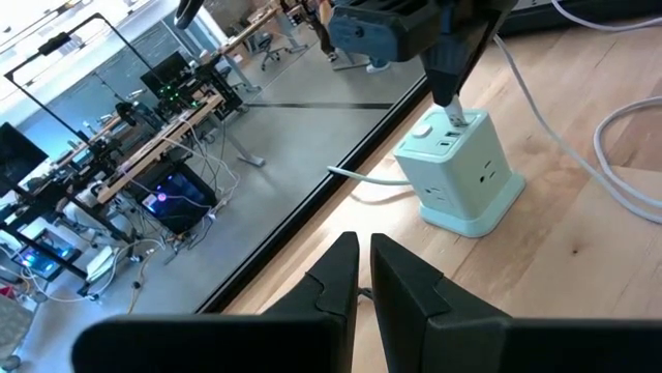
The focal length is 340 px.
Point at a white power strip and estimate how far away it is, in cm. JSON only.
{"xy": [468, 185], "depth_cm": 27.1}
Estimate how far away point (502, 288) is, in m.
0.251
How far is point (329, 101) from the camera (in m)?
3.439
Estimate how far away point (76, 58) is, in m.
3.220
